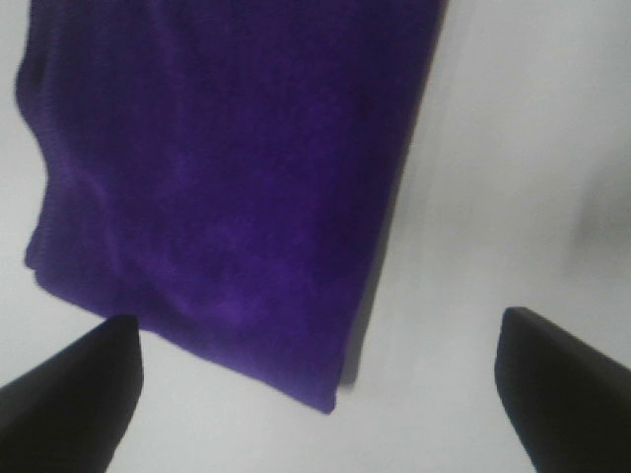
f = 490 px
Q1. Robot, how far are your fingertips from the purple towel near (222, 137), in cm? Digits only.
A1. 10.6

